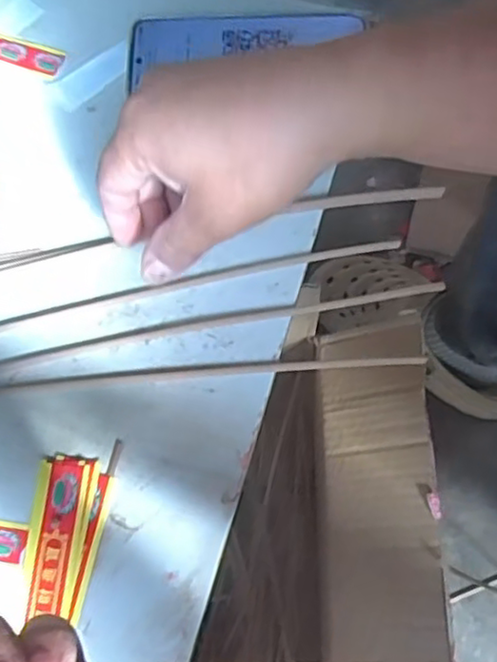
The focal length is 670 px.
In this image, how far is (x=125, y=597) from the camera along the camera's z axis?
330 millimetres

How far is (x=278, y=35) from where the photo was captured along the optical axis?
45.1 cm

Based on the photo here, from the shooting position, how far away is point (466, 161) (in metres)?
0.317

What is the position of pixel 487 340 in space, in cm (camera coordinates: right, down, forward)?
(23.0, 1.1, 63.5)

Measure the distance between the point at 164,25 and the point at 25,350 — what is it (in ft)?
0.787

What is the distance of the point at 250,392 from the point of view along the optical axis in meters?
0.368

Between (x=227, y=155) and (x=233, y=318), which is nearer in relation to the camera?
(x=227, y=155)

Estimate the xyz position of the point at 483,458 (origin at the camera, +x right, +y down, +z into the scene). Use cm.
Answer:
(28.0, 15.4, 78.0)

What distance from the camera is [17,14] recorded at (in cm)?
48.4

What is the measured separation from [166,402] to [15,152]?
203 millimetres

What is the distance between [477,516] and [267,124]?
0.614m

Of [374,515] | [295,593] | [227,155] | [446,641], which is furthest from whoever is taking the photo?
[295,593]

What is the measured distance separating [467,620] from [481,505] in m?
0.129

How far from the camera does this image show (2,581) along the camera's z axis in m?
0.333

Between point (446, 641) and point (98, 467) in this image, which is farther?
point (446, 641)

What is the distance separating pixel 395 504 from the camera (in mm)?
499

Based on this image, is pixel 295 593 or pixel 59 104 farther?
pixel 295 593

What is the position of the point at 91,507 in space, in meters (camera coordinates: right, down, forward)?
(-0.082, 0.094, 0.348)

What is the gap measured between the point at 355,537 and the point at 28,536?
26.0 centimetres

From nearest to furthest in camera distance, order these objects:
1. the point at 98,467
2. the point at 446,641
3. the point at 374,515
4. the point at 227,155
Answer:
the point at 227,155 < the point at 98,467 < the point at 446,641 < the point at 374,515

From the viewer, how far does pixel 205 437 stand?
1.183 feet

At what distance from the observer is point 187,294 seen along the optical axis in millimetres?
395

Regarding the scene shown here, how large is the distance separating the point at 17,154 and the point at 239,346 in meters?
0.202
